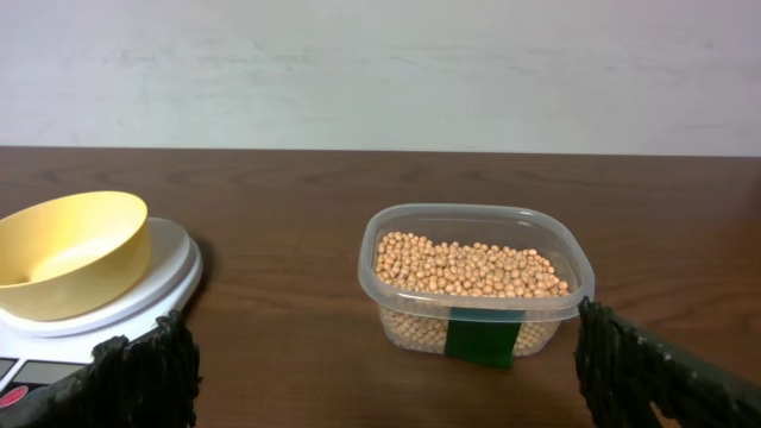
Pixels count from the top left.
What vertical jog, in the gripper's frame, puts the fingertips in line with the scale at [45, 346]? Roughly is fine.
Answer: down 5 in
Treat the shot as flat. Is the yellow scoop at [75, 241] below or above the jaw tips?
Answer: above
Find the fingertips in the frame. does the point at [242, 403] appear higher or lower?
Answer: lower
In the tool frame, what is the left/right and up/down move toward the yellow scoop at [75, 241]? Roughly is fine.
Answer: left 10 in, down 3 in
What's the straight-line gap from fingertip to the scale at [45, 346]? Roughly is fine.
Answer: 12 in
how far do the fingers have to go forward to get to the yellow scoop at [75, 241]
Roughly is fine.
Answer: 8 in
